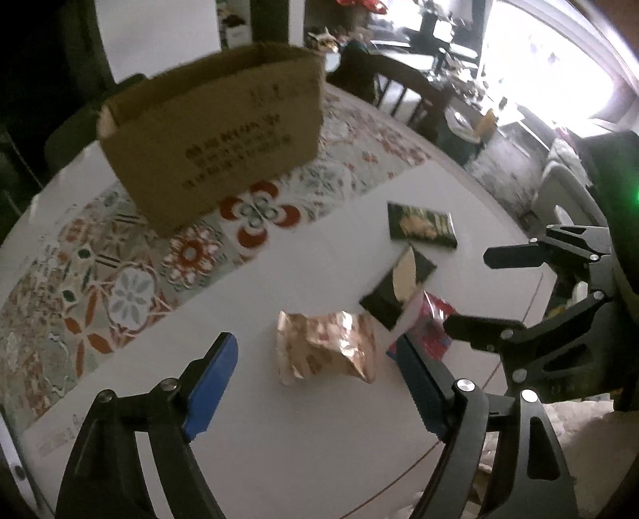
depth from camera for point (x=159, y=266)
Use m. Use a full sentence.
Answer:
Point (x=159, y=266) sits 0.235 m from the camera.
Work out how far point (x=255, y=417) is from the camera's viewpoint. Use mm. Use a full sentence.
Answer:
From the viewpoint of this photo, point (x=255, y=417) is 180 mm away.
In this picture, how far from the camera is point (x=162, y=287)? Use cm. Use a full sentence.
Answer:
Point (x=162, y=287) appears at a camera distance of 22.5 cm.
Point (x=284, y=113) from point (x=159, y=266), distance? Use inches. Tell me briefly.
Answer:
Straight-line distance, point (x=284, y=113) to point (x=159, y=266): 8.5 in.
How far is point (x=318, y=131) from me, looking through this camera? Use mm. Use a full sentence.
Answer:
Point (x=318, y=131) has a depth from the camera of 267 mm.
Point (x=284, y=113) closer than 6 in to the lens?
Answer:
No
